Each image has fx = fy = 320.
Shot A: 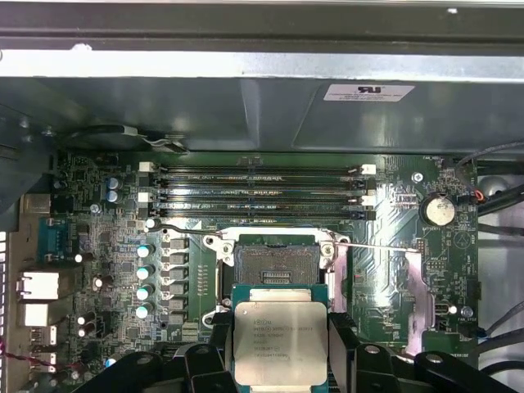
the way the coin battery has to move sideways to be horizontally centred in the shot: left.
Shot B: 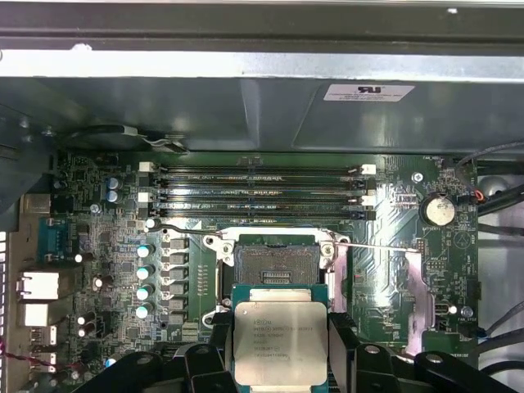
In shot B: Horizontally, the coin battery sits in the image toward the right.
